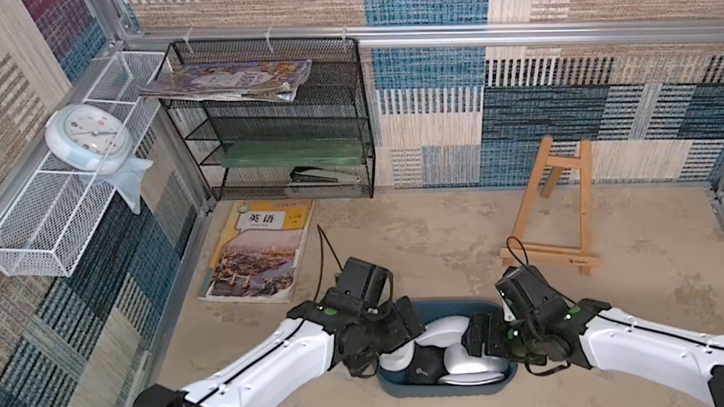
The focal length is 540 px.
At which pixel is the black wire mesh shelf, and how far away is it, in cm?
(301, 146), 113.2 cm
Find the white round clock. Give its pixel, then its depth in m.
(94, 139), 0.764 m
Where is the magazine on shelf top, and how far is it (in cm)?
(216, 81), 88.4 cm
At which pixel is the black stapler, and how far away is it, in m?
(302, 173), 1.117 m
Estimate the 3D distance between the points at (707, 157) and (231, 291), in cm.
105.1
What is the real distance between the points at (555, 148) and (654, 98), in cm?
22.1
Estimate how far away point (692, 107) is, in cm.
111.7
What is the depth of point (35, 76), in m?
0.759
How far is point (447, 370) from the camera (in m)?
0.922
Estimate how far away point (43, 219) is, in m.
0.722
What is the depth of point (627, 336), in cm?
60.3
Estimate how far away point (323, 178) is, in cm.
111.4
